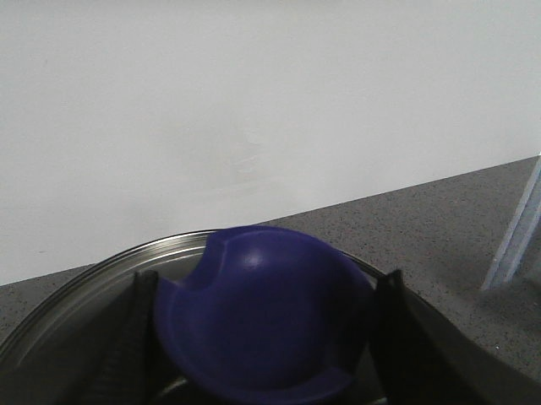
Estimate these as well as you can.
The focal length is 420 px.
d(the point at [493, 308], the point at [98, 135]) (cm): 36.5
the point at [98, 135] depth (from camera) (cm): 33.4
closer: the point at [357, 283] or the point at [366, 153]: point at [357, 283]
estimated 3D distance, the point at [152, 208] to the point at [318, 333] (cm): 30.3
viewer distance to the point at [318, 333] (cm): 11.5
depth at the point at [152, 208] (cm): 39.1
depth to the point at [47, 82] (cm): 30.1
